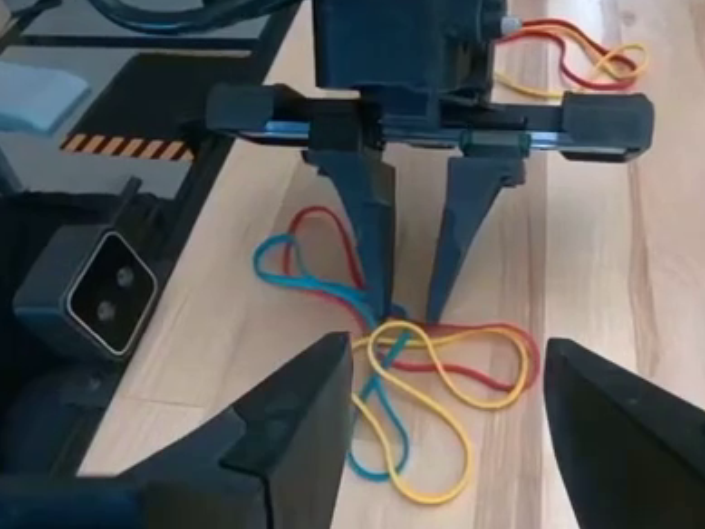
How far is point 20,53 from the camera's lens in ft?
7.16

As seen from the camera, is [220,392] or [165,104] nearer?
[220,392]

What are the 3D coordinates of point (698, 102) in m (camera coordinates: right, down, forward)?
(0.200, -0.094, 0.322)

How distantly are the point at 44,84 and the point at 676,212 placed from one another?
643 mm

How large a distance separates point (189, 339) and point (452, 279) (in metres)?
0.12

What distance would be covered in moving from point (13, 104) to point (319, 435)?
68.9 cm

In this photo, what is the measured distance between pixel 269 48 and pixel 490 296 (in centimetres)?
25.7

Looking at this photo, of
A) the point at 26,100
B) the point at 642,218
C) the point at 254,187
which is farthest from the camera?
the point at 26,100

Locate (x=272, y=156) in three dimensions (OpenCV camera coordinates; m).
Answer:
(-0.046, -0.063, 0.349)

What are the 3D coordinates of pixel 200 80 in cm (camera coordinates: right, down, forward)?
(-47.6, -58.2, 189.4)

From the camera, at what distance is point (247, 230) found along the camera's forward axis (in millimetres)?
315

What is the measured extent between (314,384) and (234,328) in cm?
20.3

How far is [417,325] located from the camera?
0.26 metres

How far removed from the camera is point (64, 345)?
0.26m

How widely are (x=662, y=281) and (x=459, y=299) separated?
92mm

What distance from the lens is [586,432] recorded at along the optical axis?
0.280 ft

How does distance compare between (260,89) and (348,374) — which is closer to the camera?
(348,374)

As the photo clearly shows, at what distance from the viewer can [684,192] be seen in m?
0.28

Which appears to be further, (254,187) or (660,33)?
(660,33)

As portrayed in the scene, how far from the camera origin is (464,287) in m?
0.27

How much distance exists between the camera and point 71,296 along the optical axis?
24.1cm

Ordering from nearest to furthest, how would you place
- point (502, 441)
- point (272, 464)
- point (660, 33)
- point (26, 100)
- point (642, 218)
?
point (272, 464)
point (502, 441)
point (642, 218)
point (660, 33)
point (26, 100)

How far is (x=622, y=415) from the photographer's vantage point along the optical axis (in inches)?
2.92
